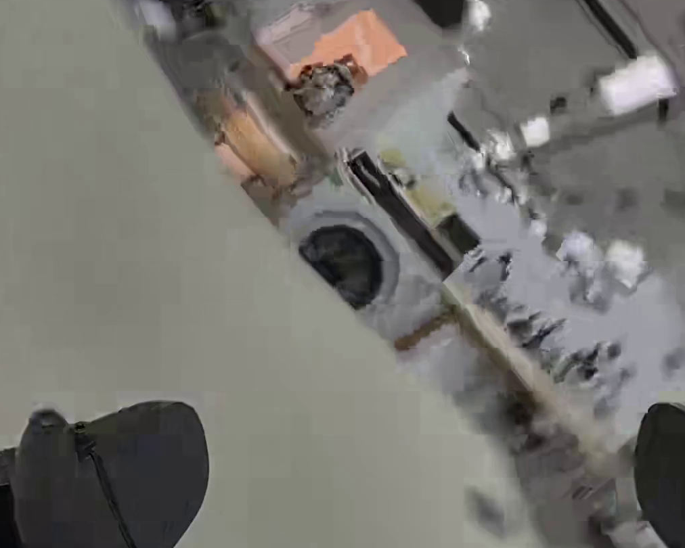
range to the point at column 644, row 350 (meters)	5.12
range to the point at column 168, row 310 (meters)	0.48
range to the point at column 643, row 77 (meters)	2.57
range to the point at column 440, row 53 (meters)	5.64
